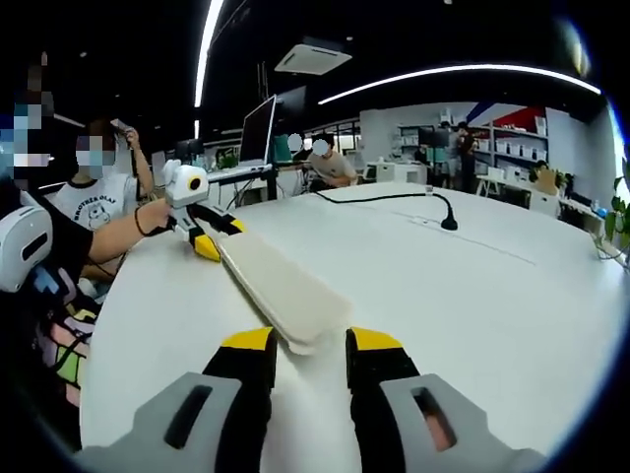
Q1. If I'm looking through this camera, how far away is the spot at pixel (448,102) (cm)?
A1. about 322.2 centimeters

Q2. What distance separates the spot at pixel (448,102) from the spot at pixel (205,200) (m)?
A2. about 5.265 meters

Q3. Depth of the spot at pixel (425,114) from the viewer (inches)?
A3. about 148.1 inches

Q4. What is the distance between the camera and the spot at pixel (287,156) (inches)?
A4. about 71.9 inches

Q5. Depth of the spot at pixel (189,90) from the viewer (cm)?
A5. about 278.0 centimeters

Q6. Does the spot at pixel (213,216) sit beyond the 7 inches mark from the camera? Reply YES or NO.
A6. YES

